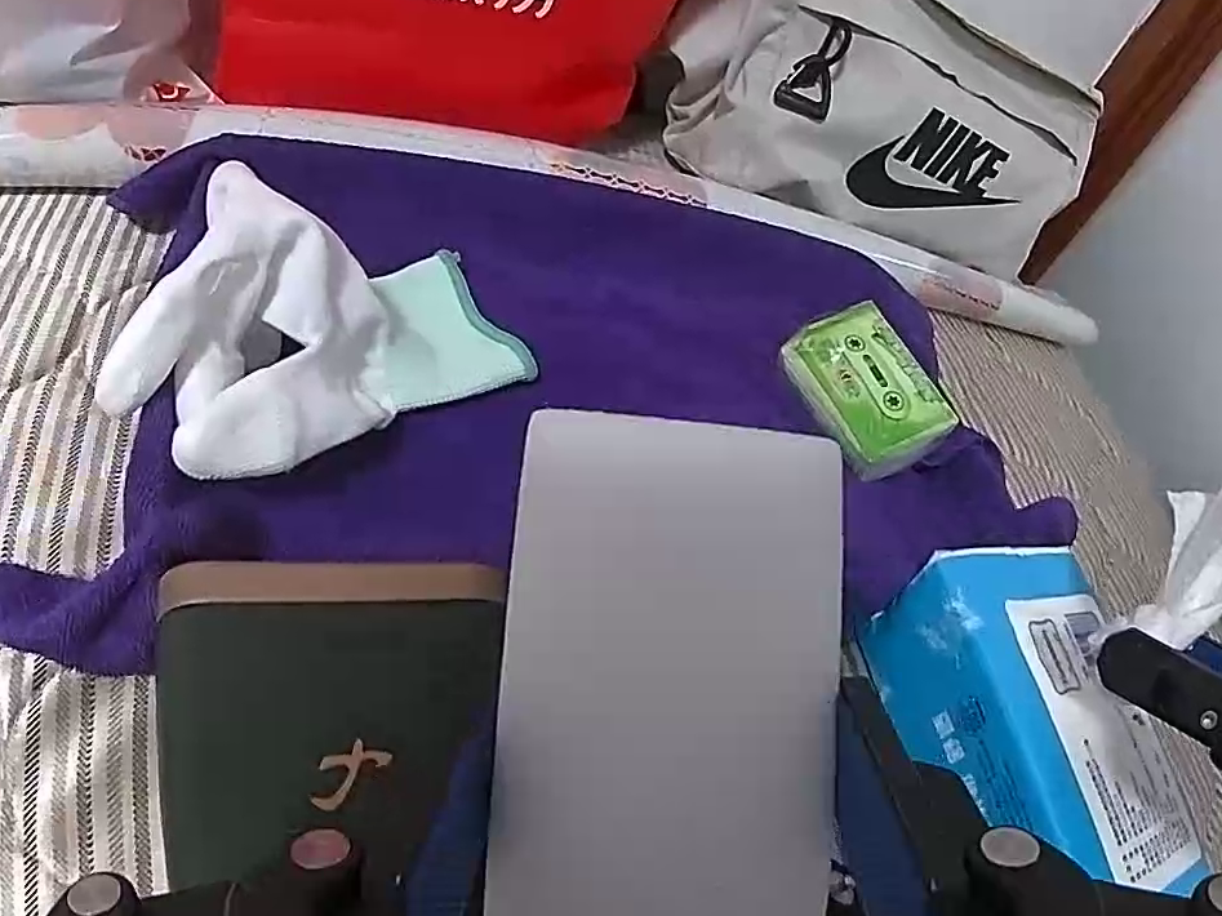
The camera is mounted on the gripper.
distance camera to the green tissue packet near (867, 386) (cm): 33.7
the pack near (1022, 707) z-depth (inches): 8.9
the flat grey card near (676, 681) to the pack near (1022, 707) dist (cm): 16.7
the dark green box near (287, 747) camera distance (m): 0.128
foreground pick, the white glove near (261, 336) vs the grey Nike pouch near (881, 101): white glove
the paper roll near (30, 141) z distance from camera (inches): 8.7
